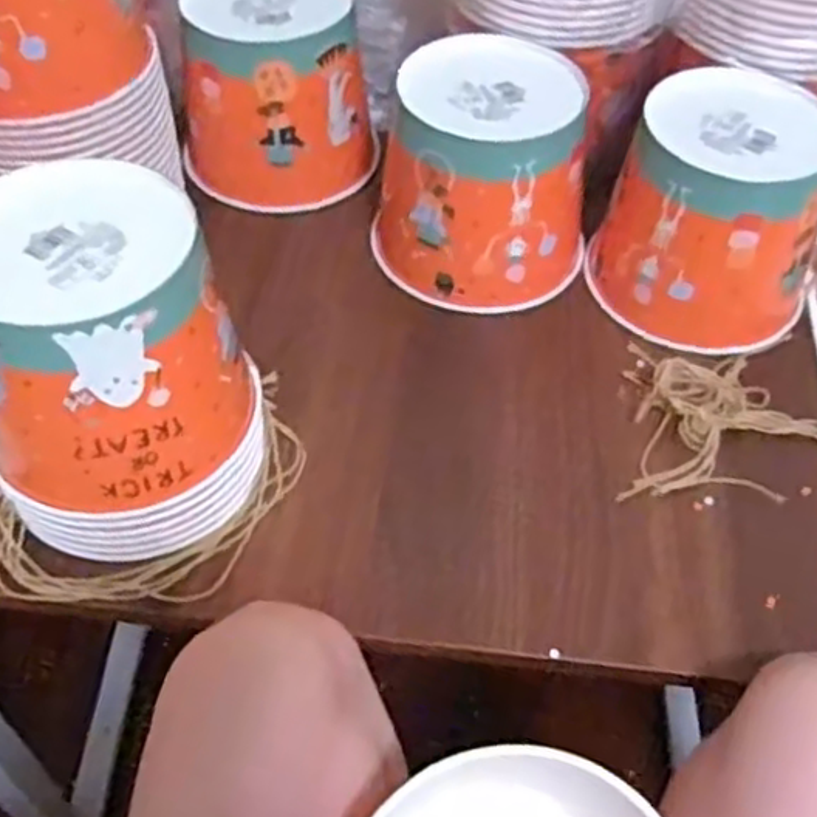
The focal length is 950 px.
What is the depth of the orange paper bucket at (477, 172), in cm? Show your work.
Edge pixels: (477, 32), (477, 314)
Real size ≈ 20.1 cm
Apparent size = 314 − 32 = 282 px
Depth = focal length × real size ÷ apparent size = 950 × 20.1 ÷ 282 = 67.7 cm
